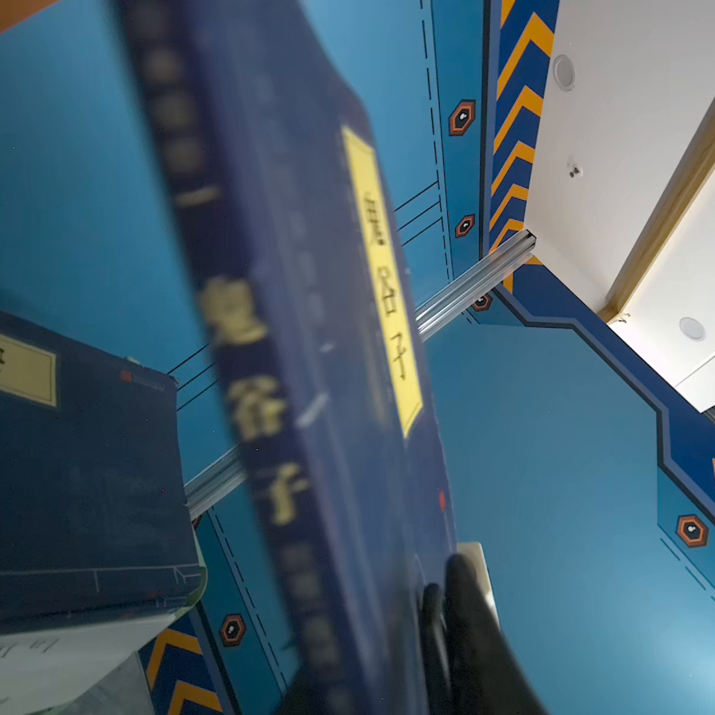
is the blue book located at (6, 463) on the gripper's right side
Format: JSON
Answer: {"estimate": false}
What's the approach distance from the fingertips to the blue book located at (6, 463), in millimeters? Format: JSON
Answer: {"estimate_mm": 64}
